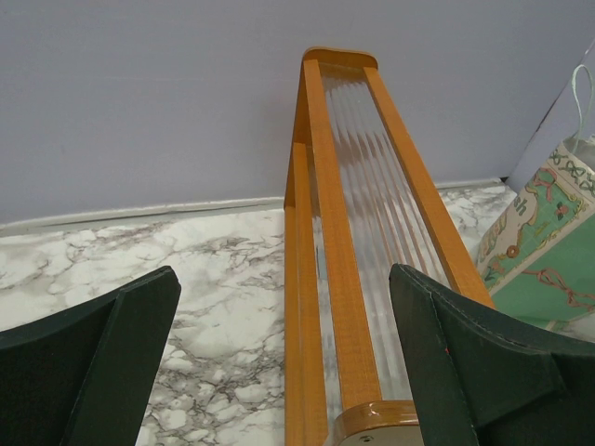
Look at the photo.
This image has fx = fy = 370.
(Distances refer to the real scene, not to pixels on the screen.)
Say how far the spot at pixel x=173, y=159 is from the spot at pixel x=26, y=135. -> 206 mm
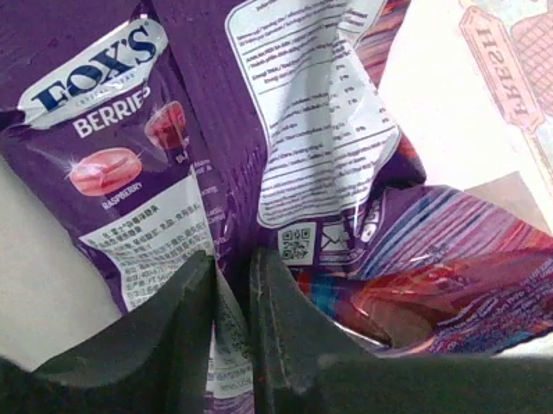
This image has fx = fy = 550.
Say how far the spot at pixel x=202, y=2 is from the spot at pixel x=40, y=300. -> 88 mm
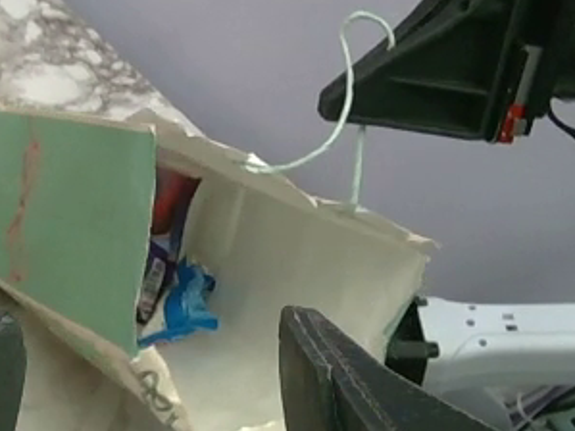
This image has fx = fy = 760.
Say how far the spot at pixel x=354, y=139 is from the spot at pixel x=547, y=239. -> 232 mm
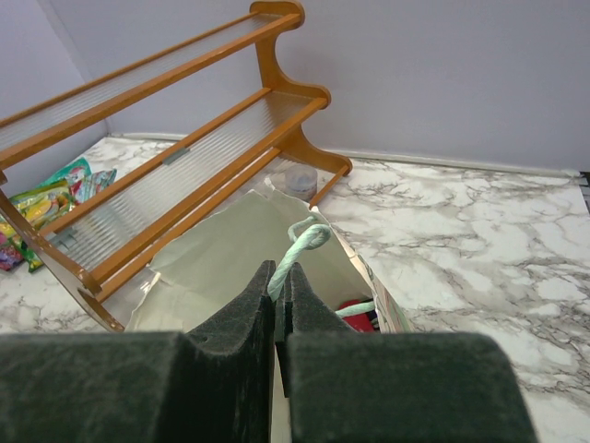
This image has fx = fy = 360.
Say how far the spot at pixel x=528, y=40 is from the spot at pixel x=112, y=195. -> 674 mm
